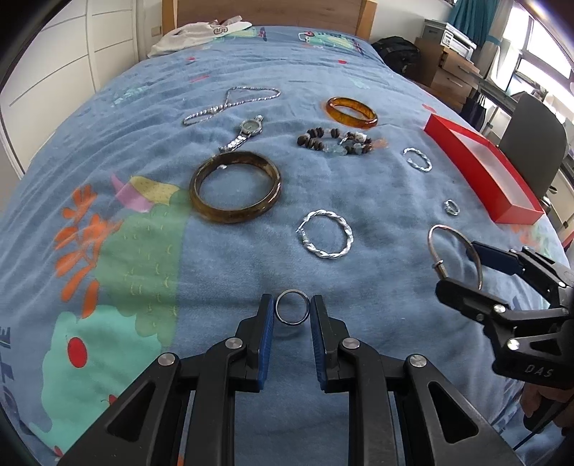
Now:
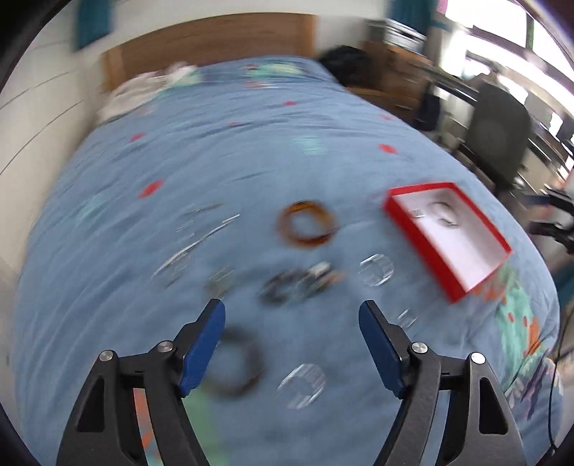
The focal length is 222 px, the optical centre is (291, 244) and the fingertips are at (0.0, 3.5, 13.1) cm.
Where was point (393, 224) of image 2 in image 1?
[434, 142]
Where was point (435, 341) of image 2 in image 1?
[483, 240]
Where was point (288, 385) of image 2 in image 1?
[311, 223]
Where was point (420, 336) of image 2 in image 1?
[466, 232]
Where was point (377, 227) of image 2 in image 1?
[419, 136]
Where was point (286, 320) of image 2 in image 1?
[320, 162]
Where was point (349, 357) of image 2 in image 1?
[391, 215]
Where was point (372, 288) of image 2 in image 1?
[415, 168]
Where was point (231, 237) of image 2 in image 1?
[273, 104]
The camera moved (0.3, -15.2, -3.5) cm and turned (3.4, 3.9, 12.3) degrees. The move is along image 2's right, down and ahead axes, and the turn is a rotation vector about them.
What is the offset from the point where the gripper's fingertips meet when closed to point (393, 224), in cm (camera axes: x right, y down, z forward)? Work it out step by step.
Same point in image 1: (434, 142)
Lens distortion: too large to triangulate
Depth by eye ≈ 31.7 cm
Right of the camera ≈ 15.9 cm
Down from the camera ≈ -3.0 cm
Offset = (right, down, depth) - fingertips = (15.9, -3.0, 31.7) - (0.0, 3.5, 13.1) = (15.9, -6.5, 18.6) cm
Would the fingertips close on that exact spot? no
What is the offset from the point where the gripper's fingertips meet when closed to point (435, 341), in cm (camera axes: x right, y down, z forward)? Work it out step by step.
Same point in image 1: (483, 240)
Lens distortion: too large to triangulate
Depth by eye ≈ 21.3 cm
Right of the camera ≈ 17.9 cm
Down from the camera ≈ 12.1 cm
Offset = (right, down, depth) - fingertips = (17.9, 12.1, 21.3) - (0.0, 3.5, 13.1) = (17.9, 8.6, 8.2) cm
Would the fingertips close on that exact spot? no
